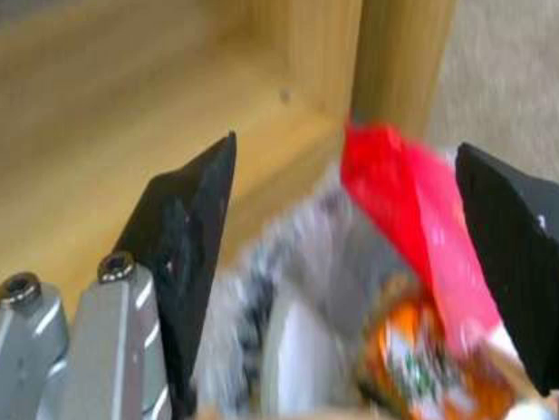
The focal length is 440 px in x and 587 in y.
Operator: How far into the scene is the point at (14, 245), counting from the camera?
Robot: 48.1 cm
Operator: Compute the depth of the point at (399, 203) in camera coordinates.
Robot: 30.6 cm
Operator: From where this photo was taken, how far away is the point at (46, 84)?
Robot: 60.7 cm
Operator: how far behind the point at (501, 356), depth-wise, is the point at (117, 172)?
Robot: 22.3 cm
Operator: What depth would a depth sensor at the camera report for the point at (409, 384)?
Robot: 30.6 cm
